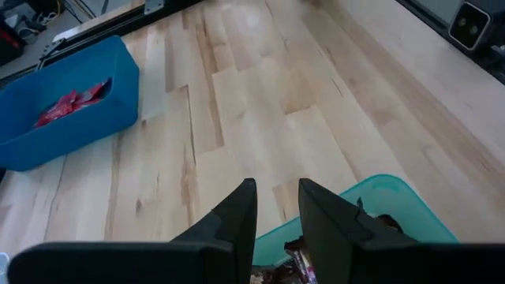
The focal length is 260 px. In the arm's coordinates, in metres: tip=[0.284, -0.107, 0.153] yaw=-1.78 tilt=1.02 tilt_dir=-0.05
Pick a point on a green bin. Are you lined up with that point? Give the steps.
Green bin: at (390, 200)
Where the gripper would land if lowered straight down: (311, 267)
Error right in the picture: about 0.071 m
Error up in the picture: about 0.035 m
Picture right, in the arm's axes = (cos(yaw), sin(yaw)) = (cos(-1.78), sin(-1.78)) = (-0.208, -0.978)
Picture up, in the arm's axes = (-sin(yaw), cos(yaw)) = (0.978, -0.208)
Move = error right * picture right + error up * picture up = 0.071 * (-0.208, -0.978) + 0.035 * (0.978, -0.208) = (0.019, -0.077) m
Target = tip + move = (0.284, -0.107) + (0.019, -0.077) = (0.303, -0.184) m
Distance to move = sqrt(0.019^2 + (-0.077)^2) = 0.079 m
Lined up (within 0.02 m)? 0.079 >= 0.02, so no
